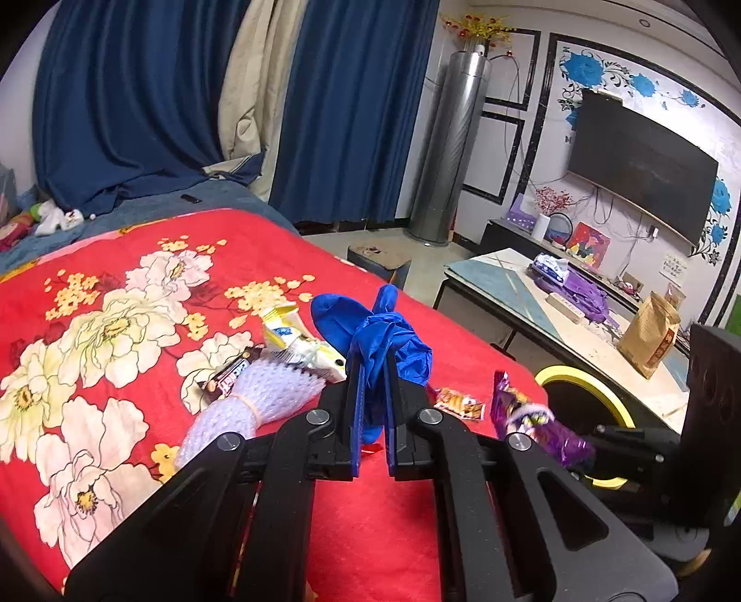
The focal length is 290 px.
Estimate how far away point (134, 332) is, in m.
0.216
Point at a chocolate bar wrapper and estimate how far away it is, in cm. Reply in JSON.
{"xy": [229, 378], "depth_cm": 21.2}
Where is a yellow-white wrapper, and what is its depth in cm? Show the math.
Position in the image: (297, 342)
Edge pixels: (264, 312), (320, 375)
Size in pixels = √((320 − 264)² + (375 − 312)²) = 84 px
Physical size ≈ 7.3 cm
Distance from the camera = focal length × physical size / size in pixels = 290 × 7.3 / 84 = 25.2 cm
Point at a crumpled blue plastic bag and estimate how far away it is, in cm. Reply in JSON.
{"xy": [371, 333], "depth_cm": 11.7}
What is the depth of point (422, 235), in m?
2.440
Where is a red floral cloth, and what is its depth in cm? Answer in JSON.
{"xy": [139, 259], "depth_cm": 33.2}
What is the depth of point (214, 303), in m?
0.306
